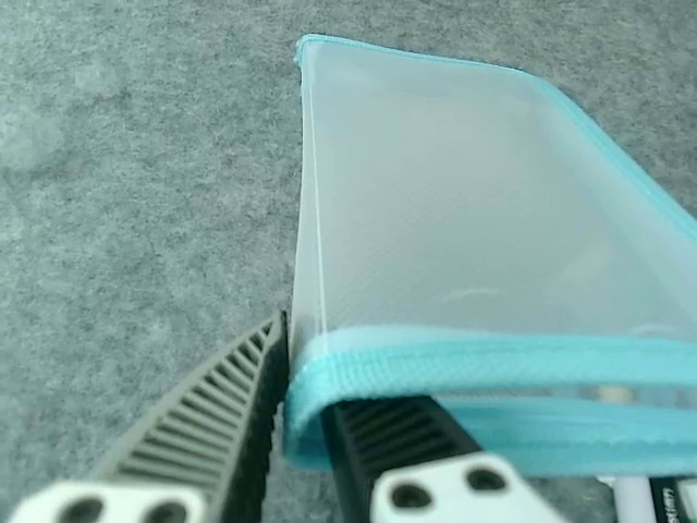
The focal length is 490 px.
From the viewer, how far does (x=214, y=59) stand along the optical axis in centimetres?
26.1

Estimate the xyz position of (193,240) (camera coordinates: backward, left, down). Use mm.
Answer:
(-213, 67, -10)

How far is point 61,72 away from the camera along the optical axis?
0.25 meters

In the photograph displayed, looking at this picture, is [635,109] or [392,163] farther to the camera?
[635,109]

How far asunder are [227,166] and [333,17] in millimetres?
119

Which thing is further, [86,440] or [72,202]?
[72,202]

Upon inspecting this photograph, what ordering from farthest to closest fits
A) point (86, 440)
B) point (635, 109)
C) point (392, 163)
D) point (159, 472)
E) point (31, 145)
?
1. point (635, 109)
2. point (31, 145)
3. point (392, 163)
4. point (86, 440)
5. point (159, 472)

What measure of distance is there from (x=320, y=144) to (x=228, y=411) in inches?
5.62

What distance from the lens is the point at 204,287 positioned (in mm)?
204

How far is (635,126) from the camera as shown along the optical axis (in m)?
0.27

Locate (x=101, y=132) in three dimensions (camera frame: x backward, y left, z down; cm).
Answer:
(-23.4, 11.6, -6.2)

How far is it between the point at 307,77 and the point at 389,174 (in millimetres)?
84

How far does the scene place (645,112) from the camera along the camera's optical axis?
271mm

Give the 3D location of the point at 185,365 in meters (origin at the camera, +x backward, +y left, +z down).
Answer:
(-0.189, 0.062, 0.039)

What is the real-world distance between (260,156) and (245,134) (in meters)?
0.01

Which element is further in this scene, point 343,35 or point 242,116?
point 343,35

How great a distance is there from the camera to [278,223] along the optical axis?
221 mm

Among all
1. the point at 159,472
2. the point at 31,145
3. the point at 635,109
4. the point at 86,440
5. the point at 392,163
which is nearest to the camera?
the point at 159,472

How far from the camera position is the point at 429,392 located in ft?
0.33

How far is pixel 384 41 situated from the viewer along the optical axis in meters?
0.28

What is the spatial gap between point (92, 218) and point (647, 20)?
34.0 centimetres

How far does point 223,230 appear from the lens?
0.22 metres

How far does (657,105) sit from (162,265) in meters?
0.27
